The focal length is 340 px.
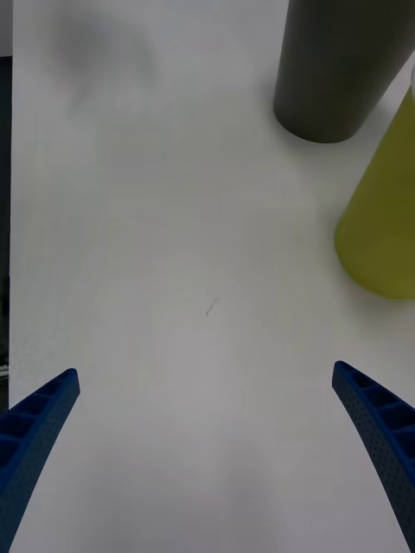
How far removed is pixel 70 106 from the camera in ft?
1.766

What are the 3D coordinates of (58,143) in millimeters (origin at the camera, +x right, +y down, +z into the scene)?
(-217, -202, 502)

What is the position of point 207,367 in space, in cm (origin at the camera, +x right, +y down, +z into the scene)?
(0.4, 10.0, 38.5)

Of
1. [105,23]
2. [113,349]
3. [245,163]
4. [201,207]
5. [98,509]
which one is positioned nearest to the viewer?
[98,509]

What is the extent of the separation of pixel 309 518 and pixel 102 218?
417 millimetres

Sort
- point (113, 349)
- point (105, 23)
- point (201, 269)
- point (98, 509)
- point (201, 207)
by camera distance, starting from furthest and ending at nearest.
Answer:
point (105, 23) > point (201, 207) > point (201, 269) > point (113, 349) > point (98, 509)

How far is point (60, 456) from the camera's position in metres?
0.328

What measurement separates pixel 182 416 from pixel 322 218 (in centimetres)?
33.4

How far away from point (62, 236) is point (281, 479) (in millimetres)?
379

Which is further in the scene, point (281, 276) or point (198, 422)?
point (281, 276)

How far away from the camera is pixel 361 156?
550 mm

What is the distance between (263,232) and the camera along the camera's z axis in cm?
47.4

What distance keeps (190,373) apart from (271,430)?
10.6cm

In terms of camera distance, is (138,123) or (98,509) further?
(138,123)

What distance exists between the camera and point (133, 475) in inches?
12.97

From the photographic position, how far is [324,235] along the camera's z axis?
481mm

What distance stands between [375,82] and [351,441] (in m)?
0.456

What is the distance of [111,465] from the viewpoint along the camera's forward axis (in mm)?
331

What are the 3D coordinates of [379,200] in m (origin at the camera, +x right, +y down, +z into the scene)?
(0.180, -0.081, 0.345)

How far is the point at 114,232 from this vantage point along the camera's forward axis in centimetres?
44.5

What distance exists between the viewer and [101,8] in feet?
2.174

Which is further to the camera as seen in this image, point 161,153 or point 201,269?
point 161,153

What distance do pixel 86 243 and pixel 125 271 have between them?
2.56 inches
